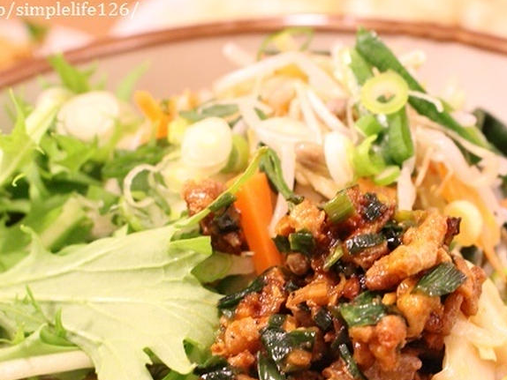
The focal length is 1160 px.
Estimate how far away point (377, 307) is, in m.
0.290
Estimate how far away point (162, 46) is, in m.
0.450
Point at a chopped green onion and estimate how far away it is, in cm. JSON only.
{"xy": [420, 105], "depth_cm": 36.2}
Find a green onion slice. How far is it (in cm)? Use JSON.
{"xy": [441, 280], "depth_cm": 29.4}
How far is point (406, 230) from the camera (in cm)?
30.8
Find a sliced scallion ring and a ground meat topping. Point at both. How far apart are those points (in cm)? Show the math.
Sliced scallion ring: pixel (384, 93), depth ≈ 35.9 cm
Ground meat topping: pixel (333, 336), depth ≈ 30.0 cm
Offset across the image ≈ 7.3 cm
Depth offset = 35.9 − 30.0 = 5.9 cm
Total distance = √(offset across the image² + depth offset²) = √(7.3² + 5.9²) = 9.4 cm
